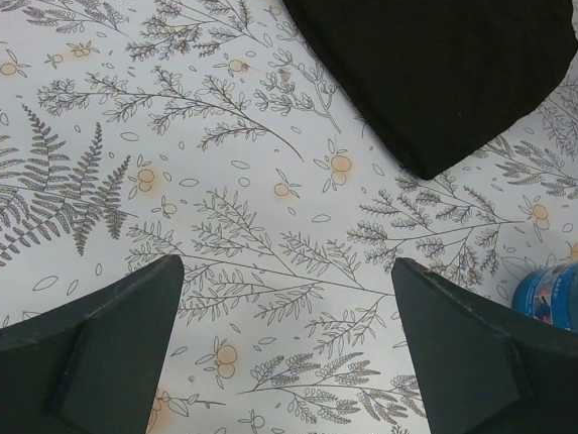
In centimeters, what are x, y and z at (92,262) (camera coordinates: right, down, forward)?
(-10.4, 2.4, 20.9)

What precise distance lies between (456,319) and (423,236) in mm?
154

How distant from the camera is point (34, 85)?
0.764 ft

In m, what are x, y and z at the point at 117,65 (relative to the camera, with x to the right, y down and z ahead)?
(-0.107, -0.094, 0.245)

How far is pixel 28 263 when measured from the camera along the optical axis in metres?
0.204

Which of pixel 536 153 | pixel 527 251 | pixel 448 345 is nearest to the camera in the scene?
pixel 448 345

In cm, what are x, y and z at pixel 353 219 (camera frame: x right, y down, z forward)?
(3.9, 0.2, 23.9)

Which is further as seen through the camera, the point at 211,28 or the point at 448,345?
the point at 211,28

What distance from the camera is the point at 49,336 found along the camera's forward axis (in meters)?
0.075

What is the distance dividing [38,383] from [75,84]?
220 millimetres

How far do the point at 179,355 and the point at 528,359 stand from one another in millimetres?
174

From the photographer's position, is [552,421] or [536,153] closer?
[552,421]

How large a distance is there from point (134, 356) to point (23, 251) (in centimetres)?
14.0

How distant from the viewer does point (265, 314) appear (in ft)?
0.706

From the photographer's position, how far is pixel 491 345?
0.078m

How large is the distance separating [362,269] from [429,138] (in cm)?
9.1

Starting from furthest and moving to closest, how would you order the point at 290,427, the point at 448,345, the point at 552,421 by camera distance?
the point at 290,427
the point at 448,345
the point at 552,421

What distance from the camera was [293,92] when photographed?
0.258 meters

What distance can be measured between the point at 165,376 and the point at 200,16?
225 mm

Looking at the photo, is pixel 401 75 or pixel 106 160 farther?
pixel 401 75

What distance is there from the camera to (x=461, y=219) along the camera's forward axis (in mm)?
250

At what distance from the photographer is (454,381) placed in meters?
0.096

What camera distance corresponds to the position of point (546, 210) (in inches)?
10.33
